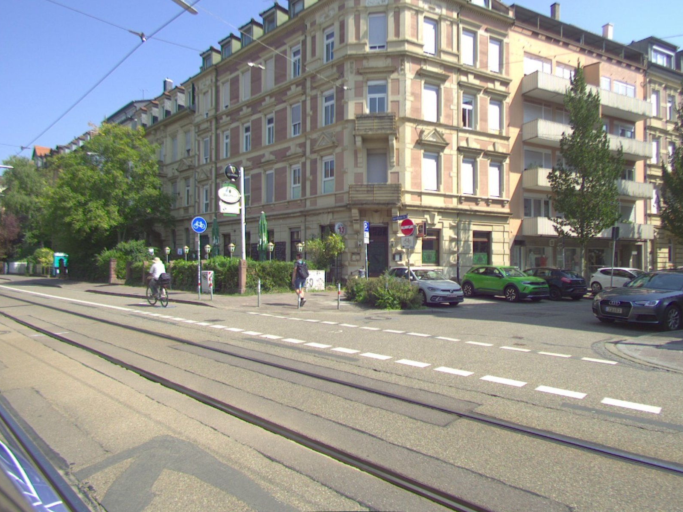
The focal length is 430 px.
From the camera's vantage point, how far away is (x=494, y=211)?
79.0ft

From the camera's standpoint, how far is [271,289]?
19555mm

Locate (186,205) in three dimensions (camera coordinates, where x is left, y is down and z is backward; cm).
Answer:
(1276, -407, -3557)

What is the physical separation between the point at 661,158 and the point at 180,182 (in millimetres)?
35330

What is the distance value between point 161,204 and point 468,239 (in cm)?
2198

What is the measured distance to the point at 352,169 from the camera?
2222cm

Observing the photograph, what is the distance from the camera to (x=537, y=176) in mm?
24315

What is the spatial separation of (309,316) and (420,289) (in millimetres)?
4043

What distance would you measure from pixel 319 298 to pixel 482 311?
658cm

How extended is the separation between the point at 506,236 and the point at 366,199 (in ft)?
31.0

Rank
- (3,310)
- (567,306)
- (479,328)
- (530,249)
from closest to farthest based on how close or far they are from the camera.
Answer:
(479,328) → (3,310) → (567,306) → (530,249)

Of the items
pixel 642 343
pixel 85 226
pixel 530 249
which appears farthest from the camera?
pixel 85 226

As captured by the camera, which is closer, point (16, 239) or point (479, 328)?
point (479, 328)

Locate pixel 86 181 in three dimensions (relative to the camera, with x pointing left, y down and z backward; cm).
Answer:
(1736, -496, -2971)

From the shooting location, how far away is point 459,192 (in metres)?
23.3

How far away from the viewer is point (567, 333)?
9.49 m

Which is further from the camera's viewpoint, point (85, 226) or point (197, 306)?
point (85, 226)

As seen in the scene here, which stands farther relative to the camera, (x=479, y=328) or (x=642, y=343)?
(x=479, y=328)

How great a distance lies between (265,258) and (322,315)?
1131 cm

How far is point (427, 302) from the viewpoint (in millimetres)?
15196

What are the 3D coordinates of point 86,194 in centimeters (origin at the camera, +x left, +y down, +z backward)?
(1745, -409, -2992)

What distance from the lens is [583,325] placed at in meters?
10.7

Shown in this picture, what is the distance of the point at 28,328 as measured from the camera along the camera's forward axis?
10469 millimetres
